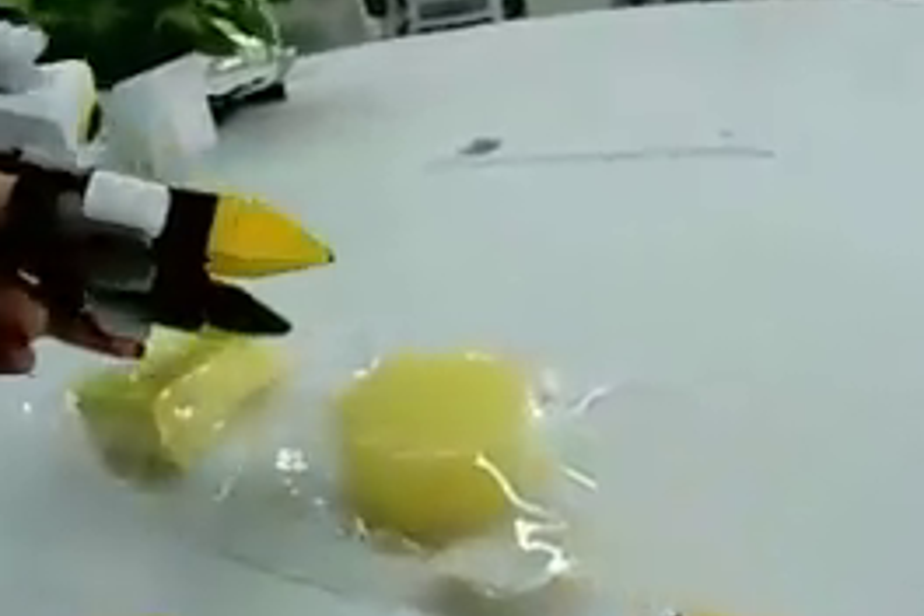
One person says the flatter block located at (x=176, y=407) is left of the rounder block located at (x=435, y=446) in the camera view; another says right. Which word did the correct person use: right or left?
left
If the arm is centered on the flatter block located at (x=176, y=407) and needs to be centered on the rounder block located at (x=435, y=446), does it move right or left in the camera view?
right
